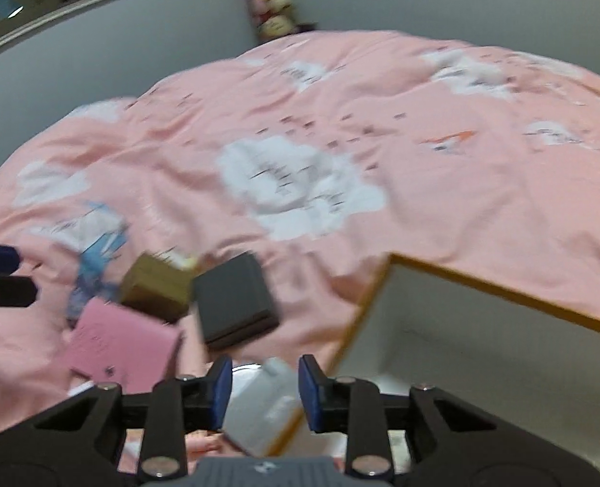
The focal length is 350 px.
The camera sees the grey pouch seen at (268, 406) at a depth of 0.282m.
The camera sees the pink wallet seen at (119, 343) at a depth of 0.291m.
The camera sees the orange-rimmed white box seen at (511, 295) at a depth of 0.199m.
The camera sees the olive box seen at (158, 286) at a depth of 0.322m.
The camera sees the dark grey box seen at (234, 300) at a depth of 0.331m.
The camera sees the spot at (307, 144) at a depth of 0.525m.
